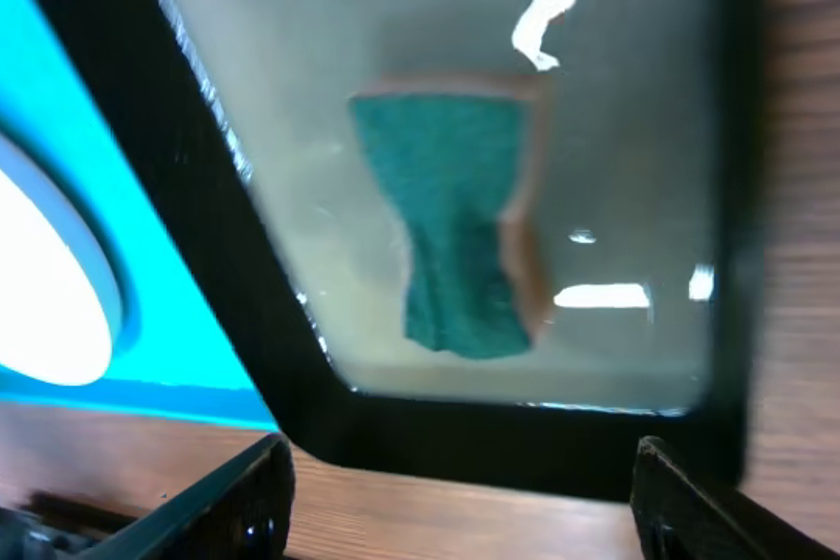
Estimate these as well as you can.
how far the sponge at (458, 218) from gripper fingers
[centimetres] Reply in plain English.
Measured at the fingertips, my distance to the sponge at (458, 218) is 10.4 centimeters.
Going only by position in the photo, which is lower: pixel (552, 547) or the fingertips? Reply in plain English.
Pixel (552, 547) is lower in the photo.
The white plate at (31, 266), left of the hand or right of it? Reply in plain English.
In this image, the white plate at (31, 266) sits on the gripper's left.
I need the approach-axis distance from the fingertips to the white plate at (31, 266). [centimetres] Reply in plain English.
Looking down the gripper's axis, the fingertips are behind the white plate at (31, 266) by 18.6 centimeters.
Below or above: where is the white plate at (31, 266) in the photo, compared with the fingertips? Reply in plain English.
In the photo, the white plate at (31, 266) is above the fingertips.
